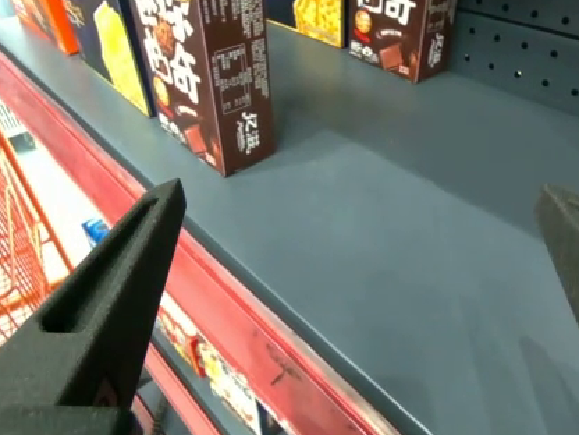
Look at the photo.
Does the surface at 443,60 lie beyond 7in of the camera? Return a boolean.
true
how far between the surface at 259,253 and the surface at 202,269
~1.3in
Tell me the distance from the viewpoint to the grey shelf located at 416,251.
It's roughly 10.0in from the lens.
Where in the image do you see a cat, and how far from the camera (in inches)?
I'd need a view that shows the cat, and this one doesn't.
